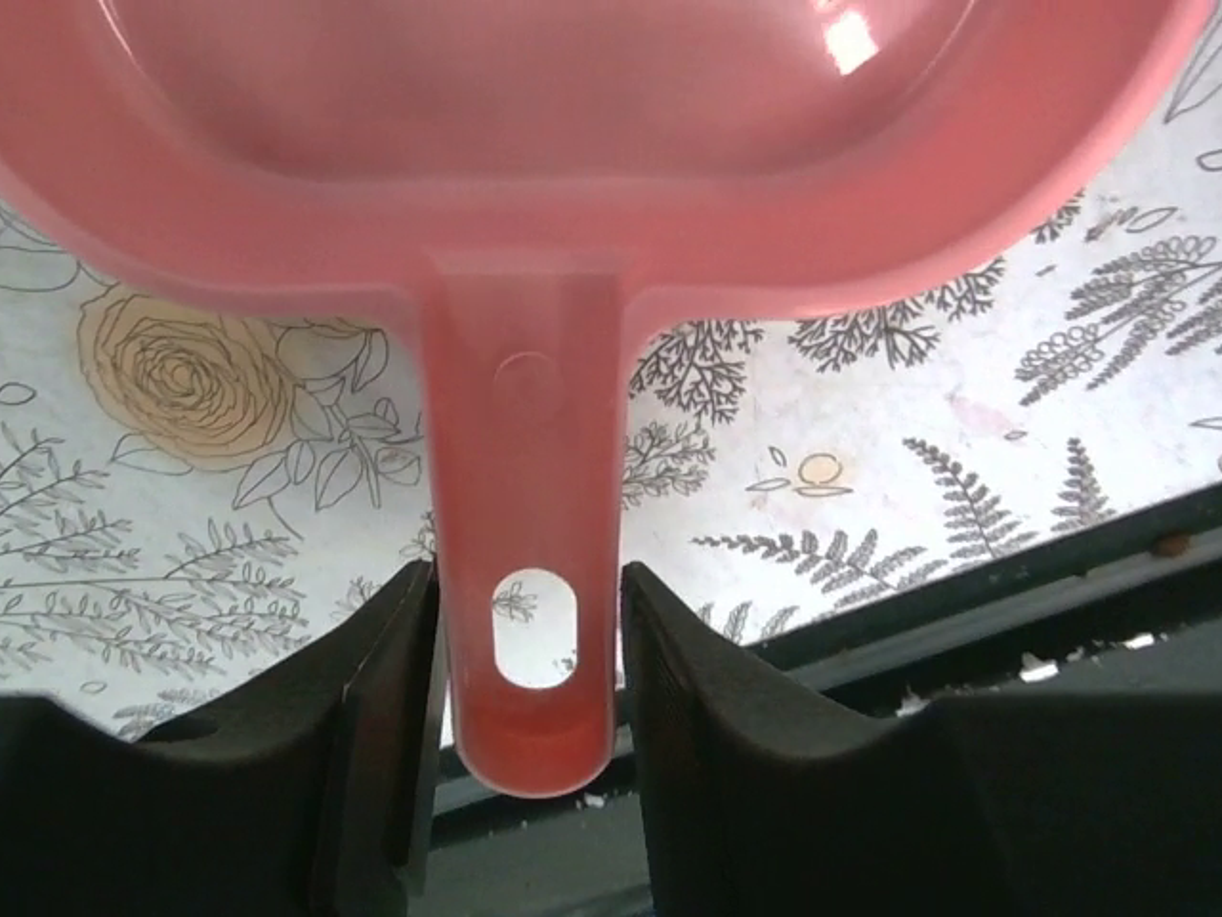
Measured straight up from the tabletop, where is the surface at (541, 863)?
0.0cm
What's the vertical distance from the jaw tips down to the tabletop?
1.6cm
